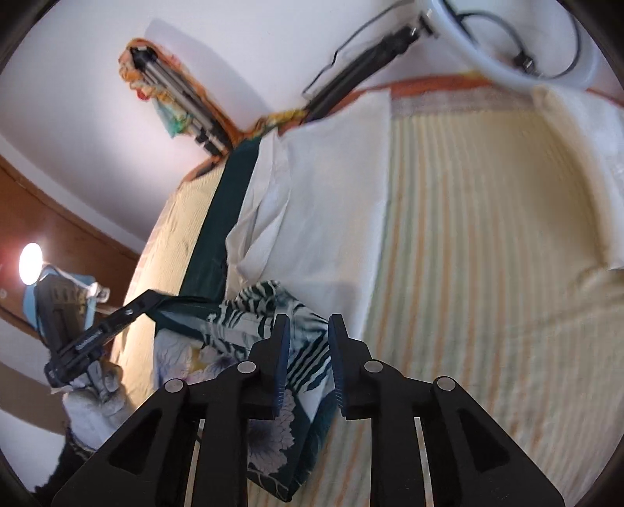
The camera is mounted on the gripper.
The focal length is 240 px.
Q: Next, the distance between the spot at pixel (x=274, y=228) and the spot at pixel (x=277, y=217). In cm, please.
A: 1.5 centimeters
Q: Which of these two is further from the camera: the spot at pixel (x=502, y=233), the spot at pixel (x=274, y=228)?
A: the spot at pixel (x=274, y=228)
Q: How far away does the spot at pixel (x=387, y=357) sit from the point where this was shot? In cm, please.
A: 13.8 centimeters
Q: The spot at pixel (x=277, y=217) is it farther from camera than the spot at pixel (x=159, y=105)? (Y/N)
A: N
